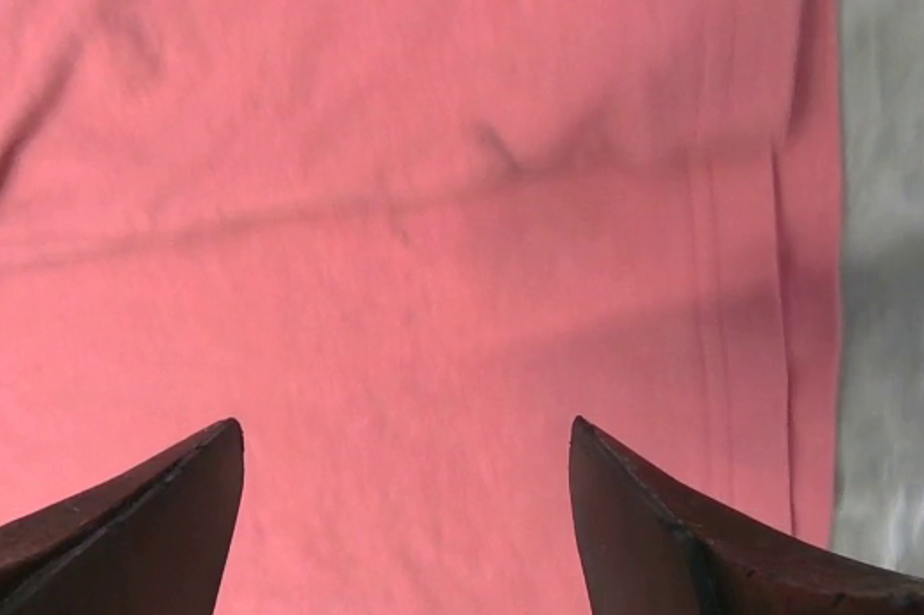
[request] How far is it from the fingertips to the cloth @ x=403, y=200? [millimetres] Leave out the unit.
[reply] 89
